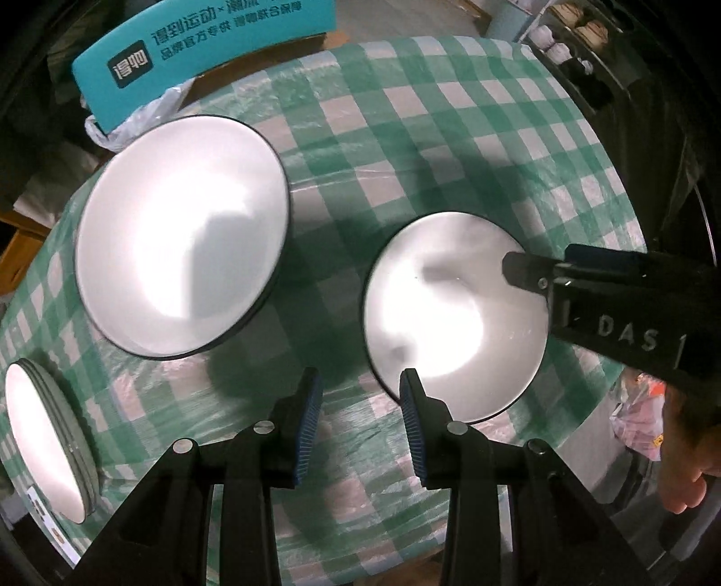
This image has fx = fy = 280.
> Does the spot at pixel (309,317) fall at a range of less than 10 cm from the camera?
no
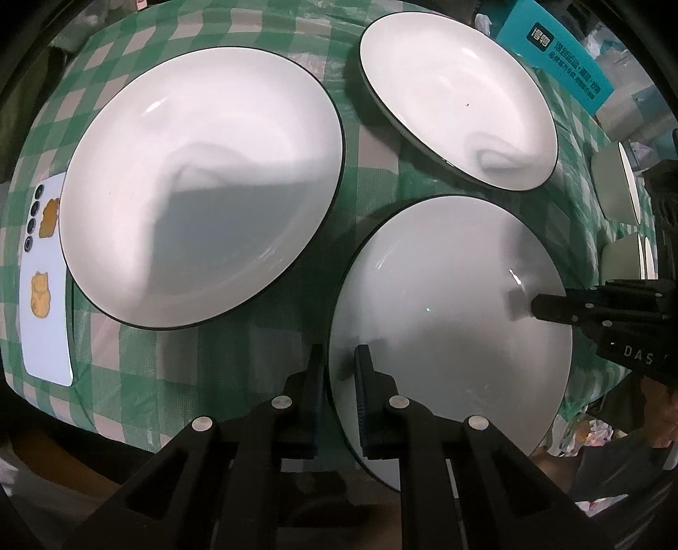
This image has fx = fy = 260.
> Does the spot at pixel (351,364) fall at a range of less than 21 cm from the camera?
yes
